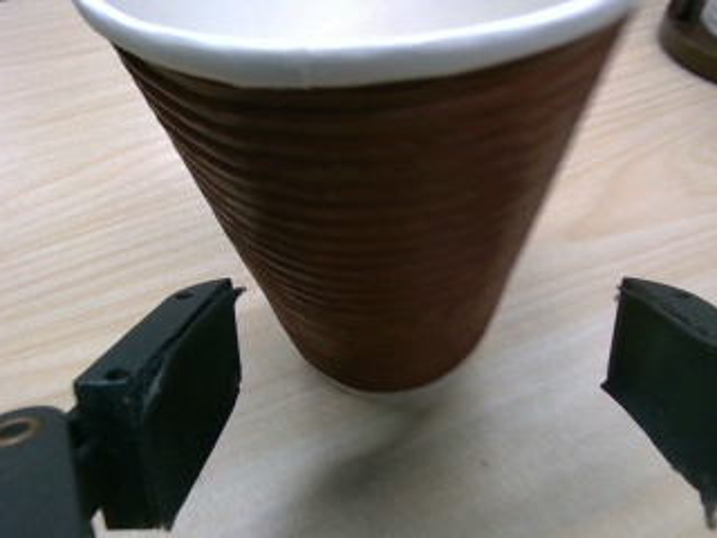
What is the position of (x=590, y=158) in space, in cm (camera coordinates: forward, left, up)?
(20.2, -9.9, 4.7)

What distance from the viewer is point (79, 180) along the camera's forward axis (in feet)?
0.713

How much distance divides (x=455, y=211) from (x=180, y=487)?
60 millimetres

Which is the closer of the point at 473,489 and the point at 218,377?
the point at 218,377

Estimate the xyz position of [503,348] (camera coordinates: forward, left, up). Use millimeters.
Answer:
(149, -45, -25)

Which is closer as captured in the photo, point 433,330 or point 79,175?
point 433,330

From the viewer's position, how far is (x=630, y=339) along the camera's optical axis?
3.37 inches

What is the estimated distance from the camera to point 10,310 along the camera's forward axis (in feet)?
0.568

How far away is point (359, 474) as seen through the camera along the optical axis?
0.422ft

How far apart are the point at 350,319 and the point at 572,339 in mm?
83

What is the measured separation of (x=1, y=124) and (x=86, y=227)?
10.5 cm

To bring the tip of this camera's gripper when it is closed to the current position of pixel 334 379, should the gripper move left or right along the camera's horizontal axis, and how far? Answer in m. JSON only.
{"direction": "left", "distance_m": 0.023}

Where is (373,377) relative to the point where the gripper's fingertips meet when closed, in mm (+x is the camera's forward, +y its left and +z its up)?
(19, 12, -22)

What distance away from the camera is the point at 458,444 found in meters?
0.131

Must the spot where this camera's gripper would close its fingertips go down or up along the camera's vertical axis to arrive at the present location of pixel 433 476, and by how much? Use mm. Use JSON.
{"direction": "down", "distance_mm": 47}

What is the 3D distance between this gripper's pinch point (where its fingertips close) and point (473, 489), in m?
0.053

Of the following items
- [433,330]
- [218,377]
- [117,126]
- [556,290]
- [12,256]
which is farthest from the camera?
[117,126]

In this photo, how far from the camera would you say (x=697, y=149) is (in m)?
0.200

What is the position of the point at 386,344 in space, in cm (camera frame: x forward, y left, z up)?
(11.1, -0.7, -1.7)

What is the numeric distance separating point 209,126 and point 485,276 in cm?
6.1

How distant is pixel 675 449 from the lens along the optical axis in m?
0.076

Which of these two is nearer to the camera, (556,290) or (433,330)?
(433,330)

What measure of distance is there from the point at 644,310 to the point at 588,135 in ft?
0.510

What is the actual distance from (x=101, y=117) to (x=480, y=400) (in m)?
0.227

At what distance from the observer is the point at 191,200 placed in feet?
0.667

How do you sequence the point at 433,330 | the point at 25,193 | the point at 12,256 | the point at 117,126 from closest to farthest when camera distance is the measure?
the point at 433,330
the point at 12,256
the point at 25,193
the point at 117,126

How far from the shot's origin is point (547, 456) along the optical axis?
5.01 inches
